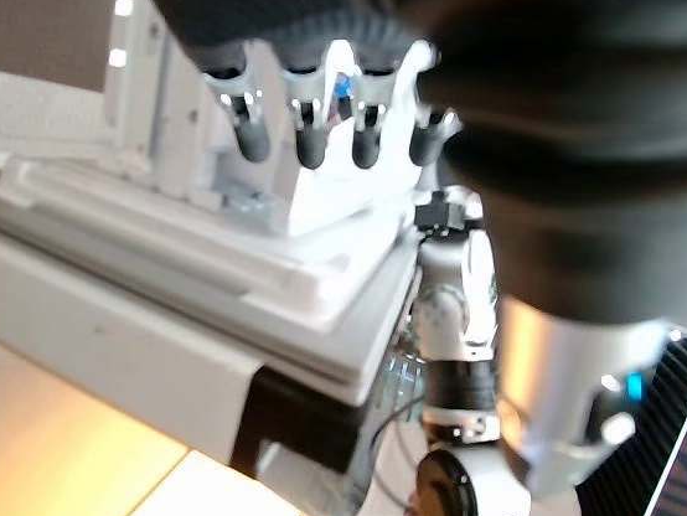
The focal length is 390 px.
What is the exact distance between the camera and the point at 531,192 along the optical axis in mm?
62

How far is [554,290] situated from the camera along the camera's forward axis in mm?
72

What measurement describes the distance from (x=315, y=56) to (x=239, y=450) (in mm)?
168

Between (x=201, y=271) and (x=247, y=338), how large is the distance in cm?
6.5

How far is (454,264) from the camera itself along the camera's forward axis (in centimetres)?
37.8

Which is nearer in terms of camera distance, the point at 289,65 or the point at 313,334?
the point at 289,65

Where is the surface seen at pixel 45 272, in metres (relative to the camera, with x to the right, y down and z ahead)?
(-0.165, 0.008, 0.218)

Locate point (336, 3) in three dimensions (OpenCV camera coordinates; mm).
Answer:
(-1, -43, 68)

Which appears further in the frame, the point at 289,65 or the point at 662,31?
the point at 289,65

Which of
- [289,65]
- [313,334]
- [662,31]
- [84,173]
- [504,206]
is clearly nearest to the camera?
[662,31]

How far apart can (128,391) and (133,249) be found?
0.086m

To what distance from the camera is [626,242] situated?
0.060 meters

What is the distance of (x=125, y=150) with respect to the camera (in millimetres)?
300

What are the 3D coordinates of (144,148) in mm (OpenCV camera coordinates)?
(-148, -81, 296)

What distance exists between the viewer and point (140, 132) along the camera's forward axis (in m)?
0.295

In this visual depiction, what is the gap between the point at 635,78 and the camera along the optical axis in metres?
0.048

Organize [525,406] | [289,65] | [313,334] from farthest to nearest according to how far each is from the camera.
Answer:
[313,334]
[289,65]
[525,406]

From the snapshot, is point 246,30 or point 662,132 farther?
point 246,30

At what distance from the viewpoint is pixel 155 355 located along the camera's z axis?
0.191 meters

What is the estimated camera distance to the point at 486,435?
340mm

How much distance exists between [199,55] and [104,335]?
0.161 metres

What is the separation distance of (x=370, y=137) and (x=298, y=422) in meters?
0.130

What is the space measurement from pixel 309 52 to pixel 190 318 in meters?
0.139
